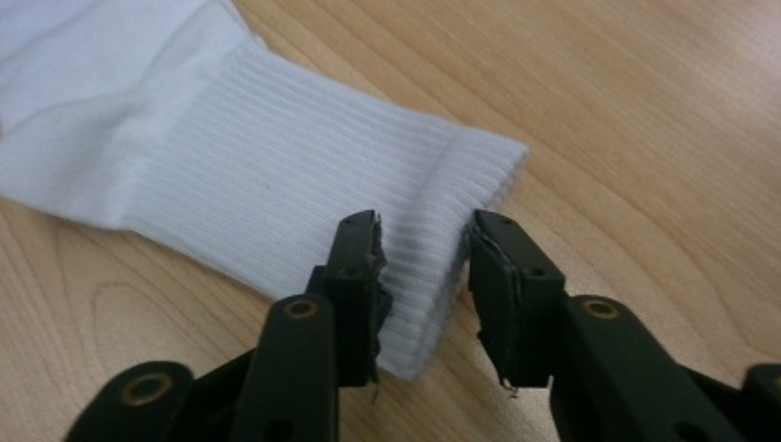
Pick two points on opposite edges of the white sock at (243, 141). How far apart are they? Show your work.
Actual size ≈ 7.3 cm
Opposite edges: (192, 255), (281, 58)
Size in the image = √((281 − 192)² + (255 − 58)²) = 216 px
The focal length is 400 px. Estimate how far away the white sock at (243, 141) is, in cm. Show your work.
Depth = focal length × actual size ÷ size in the image = 400 × 7.3 ÷ 216 = 13.5 cm
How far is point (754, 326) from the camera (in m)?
0.113
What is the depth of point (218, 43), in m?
0.146
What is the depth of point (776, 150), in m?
0.130
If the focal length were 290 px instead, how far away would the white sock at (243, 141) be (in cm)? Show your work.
Depth = focal length × actual size ÷ size in the image = 290 × 7.3 ÷ 216 = 9.8 cm
